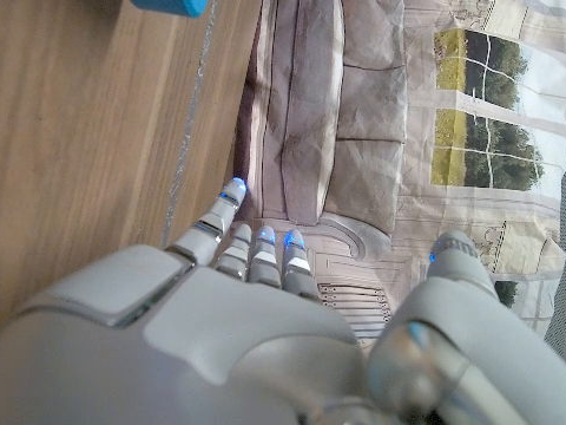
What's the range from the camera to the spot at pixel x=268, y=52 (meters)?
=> 0.599 m
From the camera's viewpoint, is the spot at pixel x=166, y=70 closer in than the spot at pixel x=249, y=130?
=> Yes
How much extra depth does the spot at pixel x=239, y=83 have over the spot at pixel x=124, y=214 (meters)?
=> 0.312 m
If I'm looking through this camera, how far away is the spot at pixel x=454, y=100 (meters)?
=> 0.553 m
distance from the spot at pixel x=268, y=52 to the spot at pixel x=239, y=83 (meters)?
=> 0.138 m
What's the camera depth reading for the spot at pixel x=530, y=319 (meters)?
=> 0.571 m
